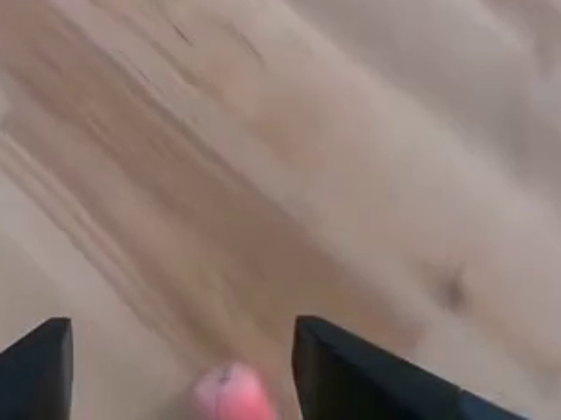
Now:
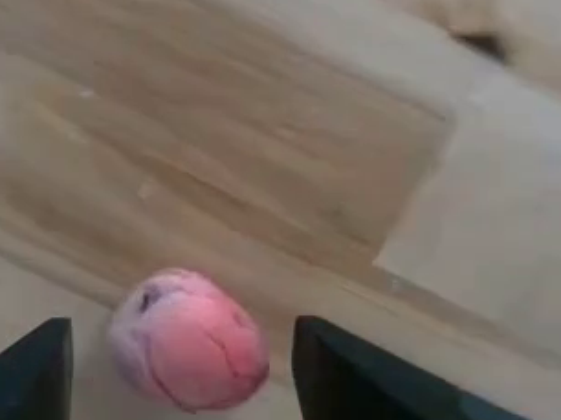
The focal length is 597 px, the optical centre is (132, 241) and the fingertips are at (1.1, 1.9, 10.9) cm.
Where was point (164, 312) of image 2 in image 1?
[235, 385]
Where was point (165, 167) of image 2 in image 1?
[261, 317]
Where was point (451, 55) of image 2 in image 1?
[425, 300]
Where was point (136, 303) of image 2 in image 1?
[216, 376]
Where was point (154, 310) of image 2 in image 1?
[230, 383]
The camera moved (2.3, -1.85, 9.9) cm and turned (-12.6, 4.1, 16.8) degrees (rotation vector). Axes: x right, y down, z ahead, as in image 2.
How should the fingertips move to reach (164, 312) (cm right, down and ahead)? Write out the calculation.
Match in image 1: (235, 385)
Lens distortion: small
Corrected for the turn = (235, 385) rotated by (12.6, -4.1, -16.8) degrees = (207, 224)
Shift in y = 224 - 312 = -88 px
Pixels from centre = 224 - 241 = -17 px
Depth = (focal length × move down - pixels from centre × move ahead) / shift = (597 × (-1.85) - (-17) × 9.9) / (-88) = (-1104.45 - (-168.3)) / (-88) = -936.15 / (-88) = 10.6 cm
Right of the camera = (x - centre x) × depth / focal length = (164 - 132) × 10.6 / 597 = 0.6 cm
Down from the camera = (y - centre y) × depth / focal length = (312 - 241) × 10.6 / 597 = 1.3 cm
From the fingertips = (right, down, depth) - fingertips = (0.6, 1.3, 10.6) - (1.1, 1.9, 10.9) = (-0.5, -0.6, -0.3) cm
Would closing now pinch that exact spot? yes
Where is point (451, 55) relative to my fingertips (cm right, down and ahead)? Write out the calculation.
Match in image 1: (425, 300)
Lens distortion: small
Corrected for the turn = (425, 300) rotated by (12.6, -4.1, -16.8) degrees = (364, 90)
Shift in x = 364 - 451 = -87 px
Pixels from centre = 364 - 132 = 232 px
Depth = (focal length × move right - pixels from centre × move ahead) / shift = (597 × 2.3 - 232 × 9.9) / (-87) = (1373.1 - 2296.8) / (-87) = -923.7 / (-87) = 10.6 cm
Right of the camera = (x - centre x) × depth / focal length = (451 - 132) × 10.6 / 597 = 5.7 cm
Down from the camera = (y - centre y) × depth / focal length = (55 - 241) × 10.6 / 597 = -3.3 cm
From the fingertips = (right, down, depth) - fingertips = (5.7, -3.3, 10.6) - (1.1, 1.9, 10.9) = (4.6, -5.2, -0.3) cm
Would closing now pinch that exact spot? no
